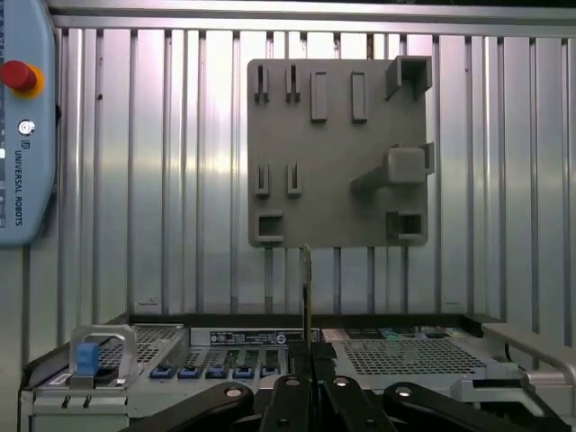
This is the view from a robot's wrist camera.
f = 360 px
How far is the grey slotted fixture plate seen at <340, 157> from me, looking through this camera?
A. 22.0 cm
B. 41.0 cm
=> B
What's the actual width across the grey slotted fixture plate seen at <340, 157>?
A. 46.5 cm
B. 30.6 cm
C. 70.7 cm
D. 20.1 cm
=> D
